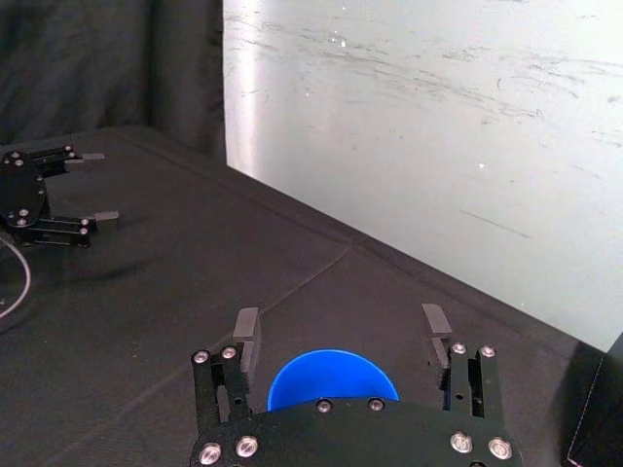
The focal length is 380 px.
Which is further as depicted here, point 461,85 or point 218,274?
point 461,85

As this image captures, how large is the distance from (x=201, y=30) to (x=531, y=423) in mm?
841

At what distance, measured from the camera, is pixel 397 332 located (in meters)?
0.363

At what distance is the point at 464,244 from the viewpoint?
69.6 cm

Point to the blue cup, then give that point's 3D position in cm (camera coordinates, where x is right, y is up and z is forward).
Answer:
[331,382], at (0.9, -8.2, 21.9)

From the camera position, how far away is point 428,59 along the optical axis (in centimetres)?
62.1

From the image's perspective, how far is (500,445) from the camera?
0.358 ft

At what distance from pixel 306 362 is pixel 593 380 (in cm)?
27.8

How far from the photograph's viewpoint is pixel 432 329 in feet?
0.548

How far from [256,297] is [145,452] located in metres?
0.168

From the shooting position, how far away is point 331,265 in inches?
17.45

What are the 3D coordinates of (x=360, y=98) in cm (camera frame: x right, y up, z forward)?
(8.7, 27.1, 73.5)

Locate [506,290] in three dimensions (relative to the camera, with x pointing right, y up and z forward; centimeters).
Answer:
(33.9, -9.0, 67.5)

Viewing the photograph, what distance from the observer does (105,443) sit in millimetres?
257

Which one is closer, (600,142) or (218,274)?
(218,274)

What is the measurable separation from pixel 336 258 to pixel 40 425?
0.306 metres

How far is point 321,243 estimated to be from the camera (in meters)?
0.476

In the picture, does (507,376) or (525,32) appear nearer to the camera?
(507,376)
